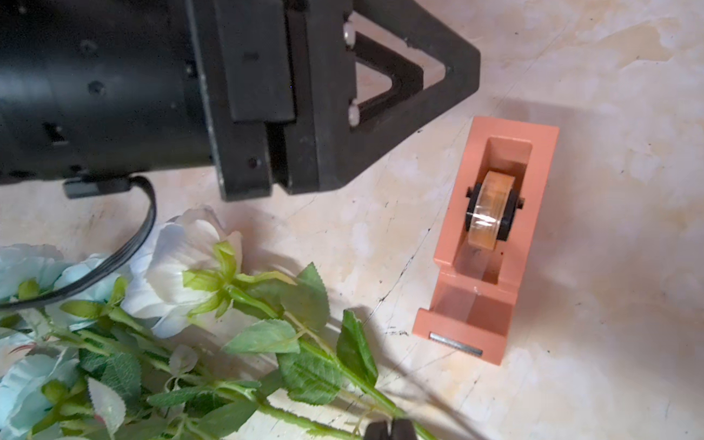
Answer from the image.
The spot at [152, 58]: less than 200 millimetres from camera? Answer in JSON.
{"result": true}

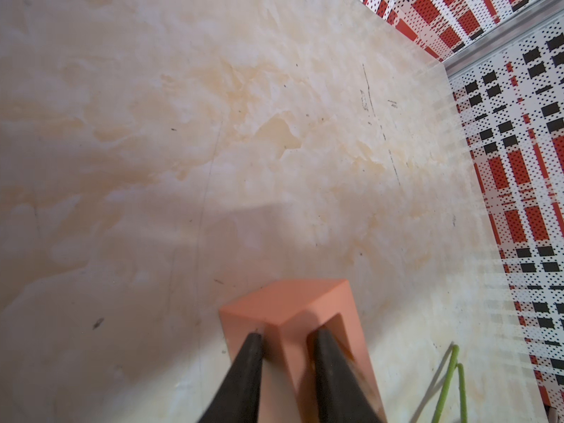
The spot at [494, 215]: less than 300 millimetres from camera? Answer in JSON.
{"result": false}

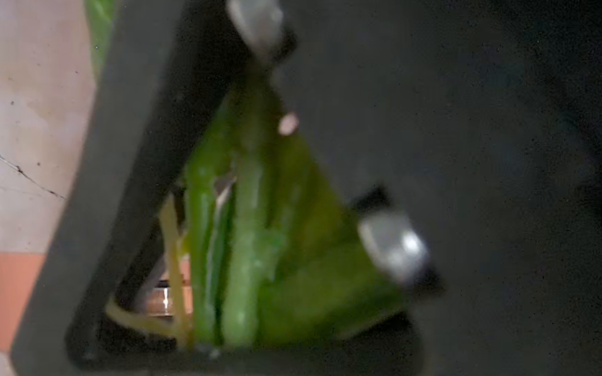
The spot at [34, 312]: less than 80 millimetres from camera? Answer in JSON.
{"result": true}

